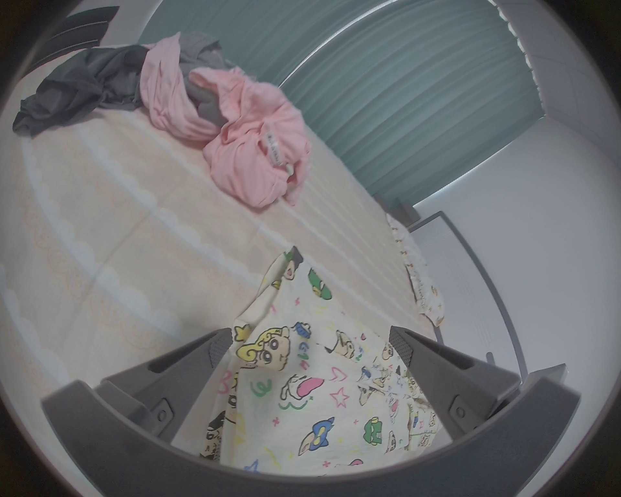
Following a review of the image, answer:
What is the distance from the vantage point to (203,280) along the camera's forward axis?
133mm

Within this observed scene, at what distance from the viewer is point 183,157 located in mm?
169

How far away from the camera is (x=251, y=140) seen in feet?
0.597

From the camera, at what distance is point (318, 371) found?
0.451 feet

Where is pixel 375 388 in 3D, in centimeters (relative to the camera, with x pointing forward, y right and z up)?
(18.8, 9.5, -20.0)

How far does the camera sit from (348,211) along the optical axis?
0.555 m

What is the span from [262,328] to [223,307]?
0.139 feet

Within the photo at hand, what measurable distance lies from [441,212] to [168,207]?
5.846 ft

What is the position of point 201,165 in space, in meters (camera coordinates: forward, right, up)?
(0.188, -0.145, 0.112)

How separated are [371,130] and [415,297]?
1257mm

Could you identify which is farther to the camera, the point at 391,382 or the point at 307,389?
the point at 391,382

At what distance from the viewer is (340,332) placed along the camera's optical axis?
0.599ft

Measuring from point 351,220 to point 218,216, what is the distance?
1.370 ft

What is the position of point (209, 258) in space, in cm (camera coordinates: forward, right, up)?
(14.6, -9.6, -0.9)

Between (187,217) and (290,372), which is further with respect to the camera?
(187,217)

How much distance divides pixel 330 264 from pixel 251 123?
0.846 ft

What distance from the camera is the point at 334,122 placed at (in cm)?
111.5

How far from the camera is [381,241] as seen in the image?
0.706 meters

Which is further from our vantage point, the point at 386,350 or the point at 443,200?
the point at 443,200

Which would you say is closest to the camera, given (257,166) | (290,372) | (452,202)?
(290,372)

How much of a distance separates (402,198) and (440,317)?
1.213 m

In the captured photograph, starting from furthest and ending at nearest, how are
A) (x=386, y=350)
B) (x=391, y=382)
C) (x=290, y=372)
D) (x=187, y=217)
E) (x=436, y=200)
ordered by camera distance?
(x=436, y=200)
(x=386, y=350)
(x=391, y=382)
(x=187, y=217)
(x=290, y=372)

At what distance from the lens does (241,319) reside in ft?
0.453
